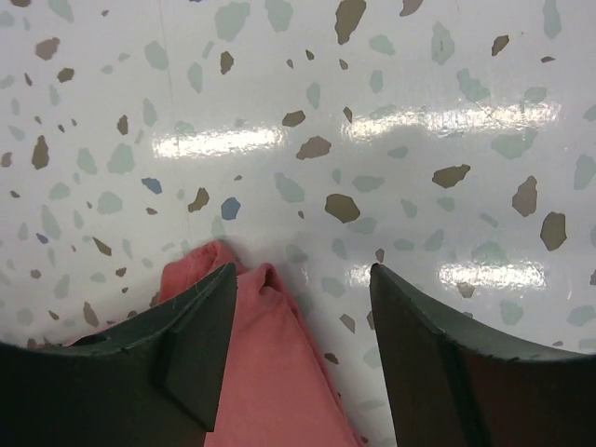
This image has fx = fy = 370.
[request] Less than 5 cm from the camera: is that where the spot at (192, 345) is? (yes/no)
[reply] no
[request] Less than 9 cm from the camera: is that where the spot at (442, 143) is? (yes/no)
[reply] no
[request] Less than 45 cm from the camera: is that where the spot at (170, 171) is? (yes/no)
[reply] yes
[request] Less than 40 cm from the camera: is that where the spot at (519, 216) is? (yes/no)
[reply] yes
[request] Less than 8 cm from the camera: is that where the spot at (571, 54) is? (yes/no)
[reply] no
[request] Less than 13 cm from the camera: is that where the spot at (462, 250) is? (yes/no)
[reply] no
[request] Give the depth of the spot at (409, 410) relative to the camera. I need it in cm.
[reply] 9.4
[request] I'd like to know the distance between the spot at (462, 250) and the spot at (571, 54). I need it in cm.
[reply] 10.8
